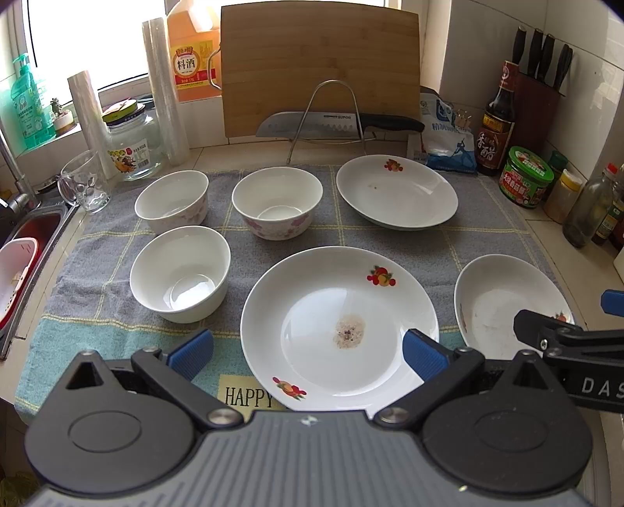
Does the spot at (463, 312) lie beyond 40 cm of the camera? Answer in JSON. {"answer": false}
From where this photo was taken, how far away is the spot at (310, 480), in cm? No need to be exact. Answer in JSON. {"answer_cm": 4}
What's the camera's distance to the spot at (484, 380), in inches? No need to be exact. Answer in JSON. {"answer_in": 3}
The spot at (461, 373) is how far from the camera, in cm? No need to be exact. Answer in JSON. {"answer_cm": 8}
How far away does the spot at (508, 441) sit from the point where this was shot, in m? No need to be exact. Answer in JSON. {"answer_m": 0.04}
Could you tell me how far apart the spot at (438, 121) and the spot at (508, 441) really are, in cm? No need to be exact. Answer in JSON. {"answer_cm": 56}
